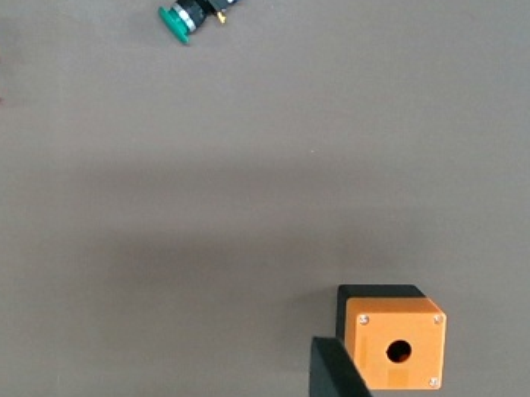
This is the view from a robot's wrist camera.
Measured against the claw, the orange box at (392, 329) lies right.
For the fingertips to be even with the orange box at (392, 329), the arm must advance 32.0 centimeters.
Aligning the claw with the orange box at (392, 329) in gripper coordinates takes 19.4 centimeters to the right and 14.5 centimeters down.
